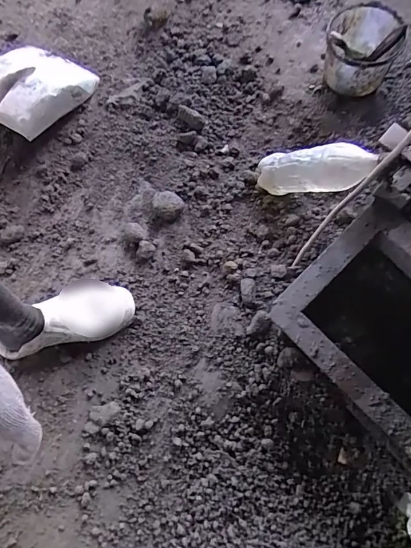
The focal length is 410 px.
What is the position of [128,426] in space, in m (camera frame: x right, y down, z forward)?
(-0.133, 0.263, 0.704)

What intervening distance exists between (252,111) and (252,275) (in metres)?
0.414

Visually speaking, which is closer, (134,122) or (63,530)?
(63,530)

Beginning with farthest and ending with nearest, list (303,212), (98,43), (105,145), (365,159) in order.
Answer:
1. (98,43)
2. (105,145)
3. (303,212)
4. (365,159)

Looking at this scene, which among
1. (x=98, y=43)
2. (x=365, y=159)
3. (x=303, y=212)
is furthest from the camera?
(x=98, y=43)

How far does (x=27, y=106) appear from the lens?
856 millimetres

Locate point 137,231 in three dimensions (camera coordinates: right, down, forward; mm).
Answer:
(-138, -87, 823)

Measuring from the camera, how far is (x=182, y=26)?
1.022 metres

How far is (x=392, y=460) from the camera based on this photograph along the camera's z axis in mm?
656

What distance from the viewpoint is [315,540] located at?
0.642 m

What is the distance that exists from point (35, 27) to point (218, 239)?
77.6cm

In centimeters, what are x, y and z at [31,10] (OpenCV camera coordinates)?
(-45.1, -68.2, 104.6)

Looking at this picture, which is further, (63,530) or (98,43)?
(98,43)

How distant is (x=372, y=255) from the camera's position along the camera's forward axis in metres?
0.684

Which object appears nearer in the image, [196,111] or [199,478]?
[199,478]

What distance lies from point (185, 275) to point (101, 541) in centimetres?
46.8

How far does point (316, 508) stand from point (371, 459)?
12.0 centimetres

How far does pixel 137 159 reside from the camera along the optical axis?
0.889 m

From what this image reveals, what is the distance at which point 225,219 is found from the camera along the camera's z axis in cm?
82.7

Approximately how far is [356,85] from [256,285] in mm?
474

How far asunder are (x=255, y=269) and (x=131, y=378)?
0.994 ft

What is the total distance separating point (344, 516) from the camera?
0.668 meters

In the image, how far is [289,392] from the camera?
2.253 ft
